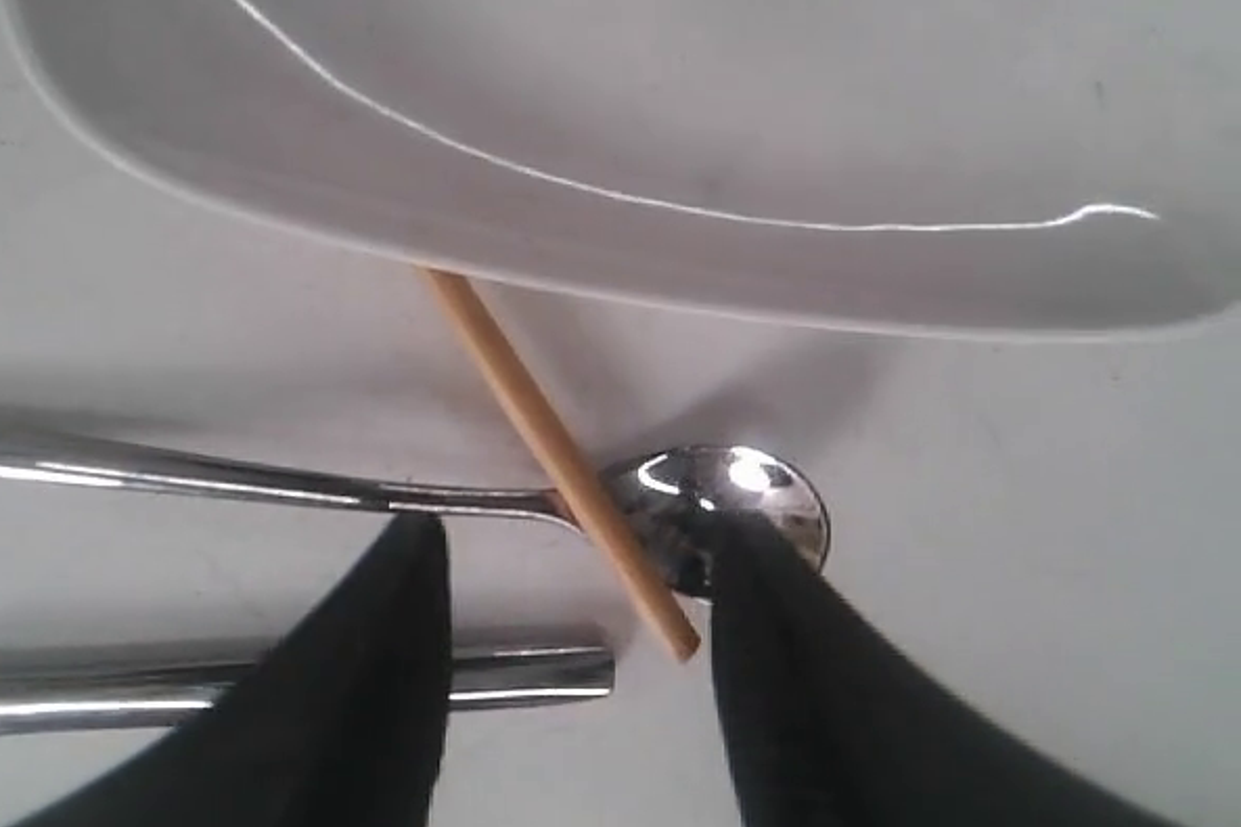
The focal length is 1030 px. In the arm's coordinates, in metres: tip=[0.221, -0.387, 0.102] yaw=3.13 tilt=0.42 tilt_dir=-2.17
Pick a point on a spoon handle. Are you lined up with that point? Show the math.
Spoon handle: pixel (7, 453)
Going straight down, the gripper lands at: (485, 480)
Gap right in the picture ~ -0.078 m
Gap up in the picture ~ 0.007 m
Picture right, in the arm's axes = (cos(yaw), sin(yaw)) = (cos(3.13), sin(3.13)) = (-1.000, 0.012)
Picture up, in the arm's axes = (-sin(yaw), cos(yaw)) = (-0.012, -1.000)
Move = gap right * picture right + gap up * picture up = -0.078 * (-1.000, 0.012) + 0.007 * (-0.012, -1.000) = (0.078, -0.008) m
Target = tip + move = (0.221, -0.387) + (0.078, -0.008) = (0.299, -0.395) m
Distance to move = sqrt(0.078**2 + (-0.008)**2) = 0.078 m
Lined up (within 0.02 m)? 0.078 >= 0.02, so no
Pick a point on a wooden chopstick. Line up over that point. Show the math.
Wooden chopstick: pixel (526, 409)
Going straight down, the gripper lands at: (485, 480)
Gap right in the picture ~ 0.007 m
Gap up in the picture ~ 0.013 m
Picture right, in the arm's axes = (cos(yaw), sin(yaw)) = (cos(3.13), sin(3.13)) = (-1.000, 0.012)
Picture up, in the arm's axes = (-sin(yaw), cos(yaw)) = (-0.012, -1.000)
Move = gap right * picture right + gap up * picture up = 0.007 * (-1.000, 0.012) + 0.013 * (-0.012, -1.000) = (-0.007, -0.013) m
Target = tip + move = (0.221, -0.387) + (-0.007, -0.013) = (0.214, -0.400) m
Distance to move = sqrt((-0.007)**2 + (-0.013)**2) = 0.015 m
Already lined up (within 0.02 m)? 0.015 < 0.02, so yes
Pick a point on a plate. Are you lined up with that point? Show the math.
Plate: pixel (921, 95)
Going straight down, the gripper lands at: (485, 480)
Gap right in the picture ~ 0.085 m
Gap up in the picture ~ 0.073 m
Picture right, in the arm's axes = (cos(yaw), sin(yaw)) = (cos(3.13), sin(3.13)) = (-1.000, 0.012)
Picture up, in the arm's axes = (-sin(yaw), cos(yaw)) = (-0.012, -1.000)
Move = gap right * picture right + gap up * picture up = 0.085 * (-1.000, 0.012) + 0.073 * (-0.012, -1.000) = (-0.086, -0.072) m
Target = tip + move = (0.221, -0.387) + (-0.086, -0.072) = (0.135, -0.459) m
Distance to move = sqrt((-0.086)**2 + (-0.072)**2) = 0.112 m
Lined up (within 0.02 m)? 0.112 >= 0.02, so no
